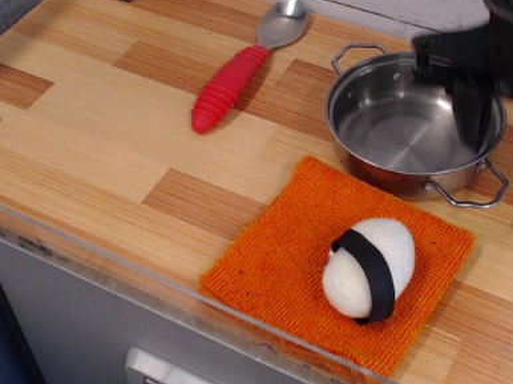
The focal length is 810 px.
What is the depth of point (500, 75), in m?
0.39
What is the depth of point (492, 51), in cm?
38.4
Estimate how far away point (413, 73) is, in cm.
42.4
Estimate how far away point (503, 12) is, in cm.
35.3
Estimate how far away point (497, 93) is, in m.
0.41
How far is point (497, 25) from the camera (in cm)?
37.0
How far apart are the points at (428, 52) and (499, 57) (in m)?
0.04
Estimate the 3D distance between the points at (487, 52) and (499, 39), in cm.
1.2
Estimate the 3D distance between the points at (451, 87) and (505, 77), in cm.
3.7
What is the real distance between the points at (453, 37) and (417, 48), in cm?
1.9
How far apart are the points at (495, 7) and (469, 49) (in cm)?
4.8
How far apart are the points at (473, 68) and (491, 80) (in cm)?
1.9
